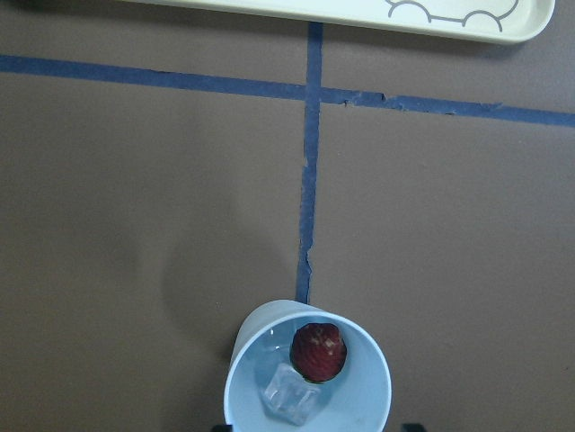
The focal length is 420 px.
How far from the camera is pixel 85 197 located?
24.6 cm

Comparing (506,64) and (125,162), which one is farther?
(506,64)

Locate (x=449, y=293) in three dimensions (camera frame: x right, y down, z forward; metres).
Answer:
(0.112, 0.052, 0.289)

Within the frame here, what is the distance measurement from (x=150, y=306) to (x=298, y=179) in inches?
4.74

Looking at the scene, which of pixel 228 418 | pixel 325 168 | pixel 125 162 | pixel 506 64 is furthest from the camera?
pixel 506 64

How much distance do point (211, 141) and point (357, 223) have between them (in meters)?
0.107

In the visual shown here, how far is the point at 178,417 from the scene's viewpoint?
10.11 inches

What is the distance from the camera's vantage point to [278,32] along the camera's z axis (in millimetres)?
265

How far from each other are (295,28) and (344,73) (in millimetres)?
42

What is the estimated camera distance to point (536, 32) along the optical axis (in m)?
0.285

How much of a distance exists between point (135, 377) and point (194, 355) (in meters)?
0.037

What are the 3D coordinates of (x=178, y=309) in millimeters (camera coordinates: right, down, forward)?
(-67, 56, 256)

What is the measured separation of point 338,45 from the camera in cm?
27.2

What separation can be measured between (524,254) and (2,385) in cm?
34.6

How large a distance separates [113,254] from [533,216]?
28.5cm

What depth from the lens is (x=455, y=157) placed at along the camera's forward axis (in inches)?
11.33

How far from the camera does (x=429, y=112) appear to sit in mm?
284

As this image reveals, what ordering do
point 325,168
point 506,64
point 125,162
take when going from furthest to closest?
point 506,64 > point 325,168 > point 125,162

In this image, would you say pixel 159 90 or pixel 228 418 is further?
pixel 159 90

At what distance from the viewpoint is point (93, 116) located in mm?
246

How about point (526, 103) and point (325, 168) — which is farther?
point (526, 103)

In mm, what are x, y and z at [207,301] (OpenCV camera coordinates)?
(-50, 51, 259)

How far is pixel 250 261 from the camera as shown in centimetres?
26.4
